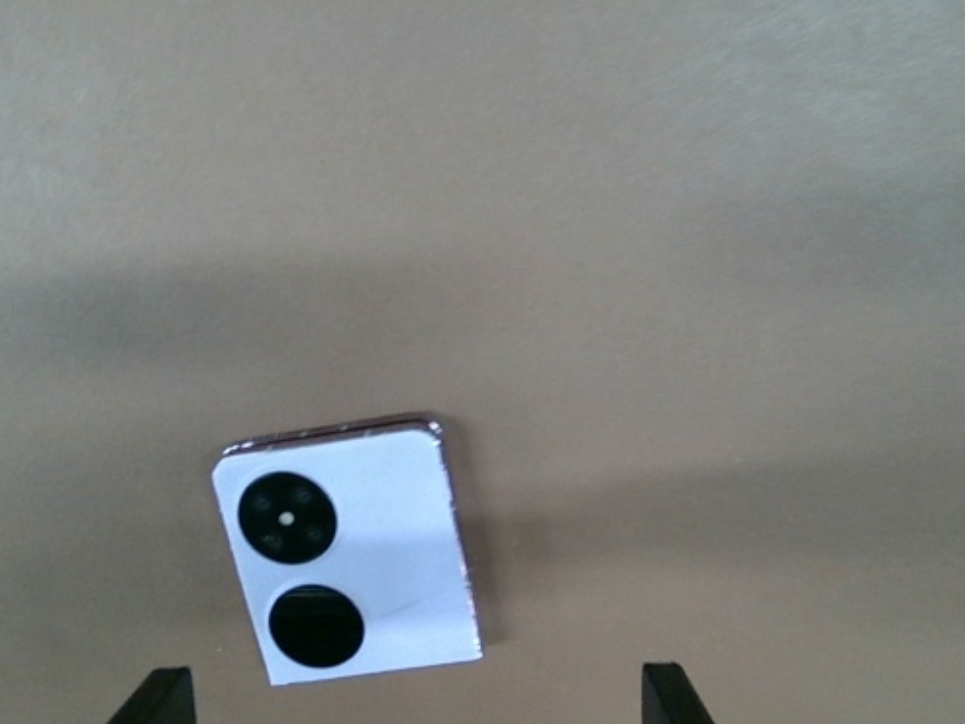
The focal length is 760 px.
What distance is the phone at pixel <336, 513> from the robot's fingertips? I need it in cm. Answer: 8.2 centimetres
